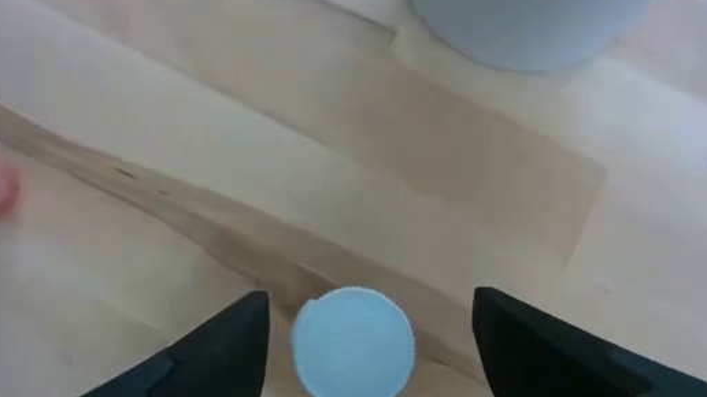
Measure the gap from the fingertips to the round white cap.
2.0 centimeters
